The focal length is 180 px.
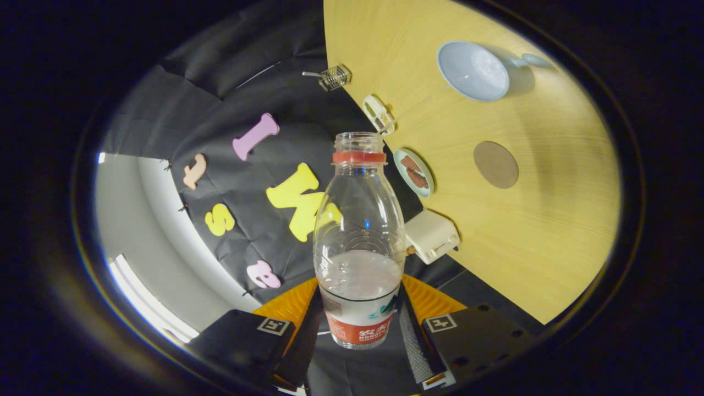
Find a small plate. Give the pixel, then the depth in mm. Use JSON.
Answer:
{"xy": [413, 172], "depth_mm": 532}

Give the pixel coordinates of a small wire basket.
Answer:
[334,77]

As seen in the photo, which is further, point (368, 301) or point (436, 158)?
point (436, 158)

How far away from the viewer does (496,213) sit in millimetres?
292

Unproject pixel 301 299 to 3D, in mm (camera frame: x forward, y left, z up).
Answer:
(93, 36, -74)

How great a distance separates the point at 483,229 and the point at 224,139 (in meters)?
1.210

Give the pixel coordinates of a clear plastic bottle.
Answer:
(358, 242)

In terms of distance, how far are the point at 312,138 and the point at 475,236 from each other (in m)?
0.793

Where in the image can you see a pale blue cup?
[474, 70]

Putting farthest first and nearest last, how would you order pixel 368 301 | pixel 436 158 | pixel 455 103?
1. pixel 436 158
2. pixel 455 103
3. pixel 368 301

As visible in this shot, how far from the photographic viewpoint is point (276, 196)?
0.787 meters

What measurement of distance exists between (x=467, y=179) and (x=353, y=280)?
0.361 m

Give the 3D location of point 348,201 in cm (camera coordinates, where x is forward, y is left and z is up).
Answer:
(9.2, 0.5, -0.1)

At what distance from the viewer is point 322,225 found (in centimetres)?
9.7

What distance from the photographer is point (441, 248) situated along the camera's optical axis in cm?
51.7

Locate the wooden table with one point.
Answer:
[550, 220]

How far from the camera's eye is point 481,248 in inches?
16.30

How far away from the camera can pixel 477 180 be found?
1.002 ft

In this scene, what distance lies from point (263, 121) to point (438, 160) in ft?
2.730

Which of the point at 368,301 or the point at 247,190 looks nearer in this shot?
the point at 368,301

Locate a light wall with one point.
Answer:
(143, 231)

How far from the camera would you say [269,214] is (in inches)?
31.35

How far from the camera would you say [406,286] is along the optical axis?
0.353ft
